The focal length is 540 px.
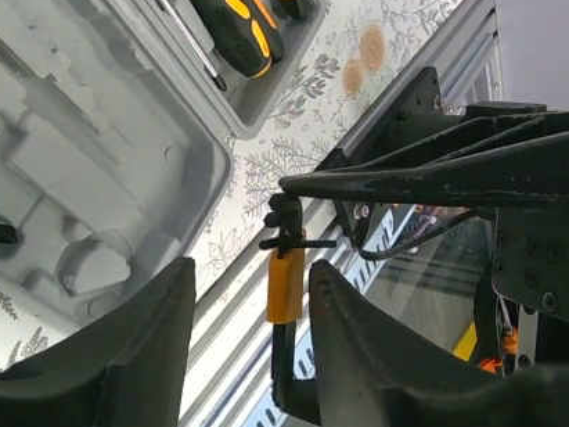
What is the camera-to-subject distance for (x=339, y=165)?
0.421 metres

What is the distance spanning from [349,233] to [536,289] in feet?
0.875

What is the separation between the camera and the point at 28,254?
8.61 inches

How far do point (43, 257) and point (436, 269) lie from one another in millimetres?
476

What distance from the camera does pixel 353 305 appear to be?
106mm

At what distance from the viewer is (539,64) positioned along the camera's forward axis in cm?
68.9

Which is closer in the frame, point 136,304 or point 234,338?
point 136,304

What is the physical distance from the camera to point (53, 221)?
225 mm

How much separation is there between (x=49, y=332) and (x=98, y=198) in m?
0.066

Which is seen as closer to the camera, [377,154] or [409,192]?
[409,192]

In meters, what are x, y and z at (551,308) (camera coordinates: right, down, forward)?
(0.080, 0.029, 0.165)

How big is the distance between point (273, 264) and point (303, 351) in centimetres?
28.0

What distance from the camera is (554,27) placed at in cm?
65.2

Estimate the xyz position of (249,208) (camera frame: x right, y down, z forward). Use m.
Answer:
(-0.022, -0.003, 0.344)

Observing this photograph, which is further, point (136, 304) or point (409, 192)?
point (409, 192)

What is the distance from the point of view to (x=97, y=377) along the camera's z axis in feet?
0.221

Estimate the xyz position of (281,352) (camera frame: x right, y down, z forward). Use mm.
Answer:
(-1, 40, 157)

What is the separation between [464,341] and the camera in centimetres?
72.1

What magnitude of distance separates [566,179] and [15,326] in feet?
0.711

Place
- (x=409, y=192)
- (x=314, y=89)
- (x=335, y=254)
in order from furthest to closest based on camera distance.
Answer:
(x=335, y=254)
(x=314, y=89)
(x=409, y=192)

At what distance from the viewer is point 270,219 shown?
0.145 metres

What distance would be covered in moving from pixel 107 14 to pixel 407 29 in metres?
0.338

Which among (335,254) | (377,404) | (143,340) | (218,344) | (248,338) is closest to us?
(377,404)
